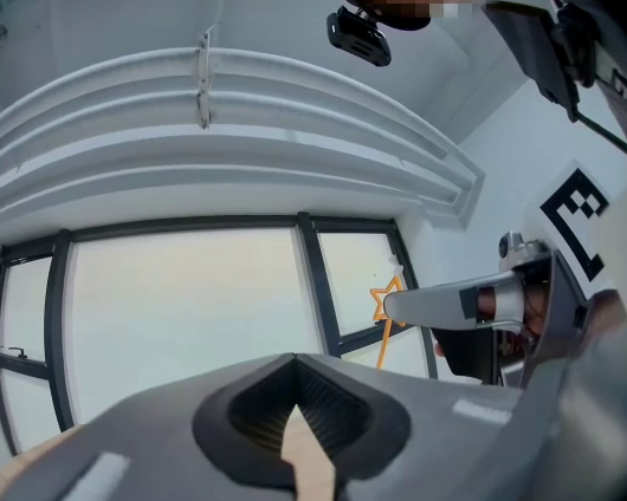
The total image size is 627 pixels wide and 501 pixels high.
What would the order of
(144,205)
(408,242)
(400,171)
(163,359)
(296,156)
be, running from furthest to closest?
(408,242)
(400,171)
(296,156)
(144,205)
(163,359)

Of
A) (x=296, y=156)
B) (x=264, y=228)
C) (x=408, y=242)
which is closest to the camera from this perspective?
(x=296, y=156)

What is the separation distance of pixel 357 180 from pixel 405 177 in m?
0.50

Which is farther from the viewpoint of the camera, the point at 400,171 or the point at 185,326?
the point at 400,171

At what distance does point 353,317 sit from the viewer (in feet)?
3.57

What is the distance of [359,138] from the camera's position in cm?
93.5

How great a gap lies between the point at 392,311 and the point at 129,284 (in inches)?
45.89

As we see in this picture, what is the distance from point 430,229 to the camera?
4.282ft

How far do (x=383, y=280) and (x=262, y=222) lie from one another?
971mm

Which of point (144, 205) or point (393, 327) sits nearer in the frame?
point (144, 205)

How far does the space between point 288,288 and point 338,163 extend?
861 millimetres

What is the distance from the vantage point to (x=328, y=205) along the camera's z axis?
1.16m

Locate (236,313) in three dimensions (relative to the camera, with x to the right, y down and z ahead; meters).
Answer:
(-0.405, 0.333, 0.845)

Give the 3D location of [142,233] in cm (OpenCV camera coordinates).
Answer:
(-98.8, -12.1, 77.0)

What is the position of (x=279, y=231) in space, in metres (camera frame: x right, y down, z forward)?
(-0.220, -0.131, 1.156)

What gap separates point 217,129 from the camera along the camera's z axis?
2.314ft

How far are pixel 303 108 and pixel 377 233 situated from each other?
42.63 inches

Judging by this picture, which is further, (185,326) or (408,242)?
(408,242)

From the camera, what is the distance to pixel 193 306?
766 millimetres

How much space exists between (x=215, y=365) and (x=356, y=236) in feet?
4.07

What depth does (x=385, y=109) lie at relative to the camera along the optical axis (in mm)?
771

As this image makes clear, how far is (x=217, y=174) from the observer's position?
76.6 cm

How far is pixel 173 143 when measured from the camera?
25.92 inches
